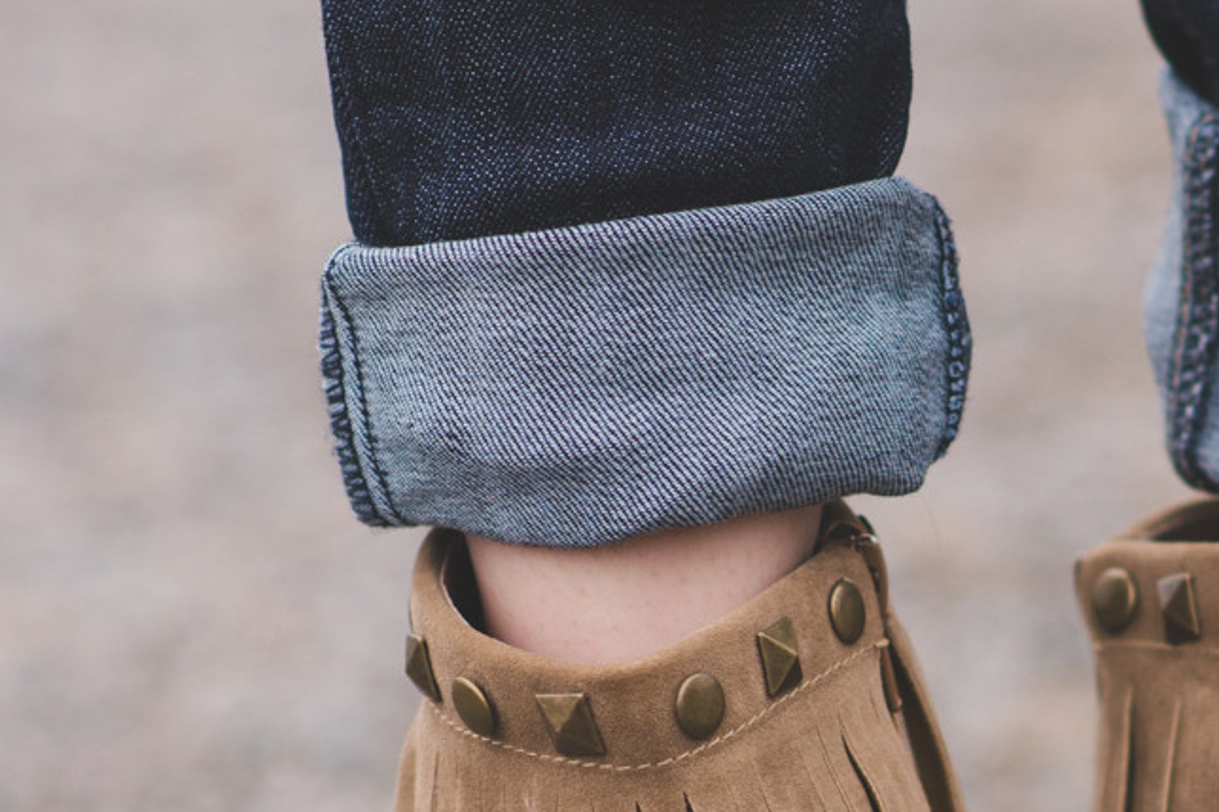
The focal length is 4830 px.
<question>Work out how long the rolled denim cuff near (646, 364) is. A rough figure will do. Use a full sentence.</question>
<answer>The estimated length of the rolled denim cuff near (646, 364) is 4 inches.</answer>
<question>What distance is the rolled denim cuff near (646, 364) from the camera at? A rough figure will do. Use a full sentence.</question>
<answer>Relative to the camera, the rolled denim cuff near (646, 364) sits at a depth of 33 inches.</answer>
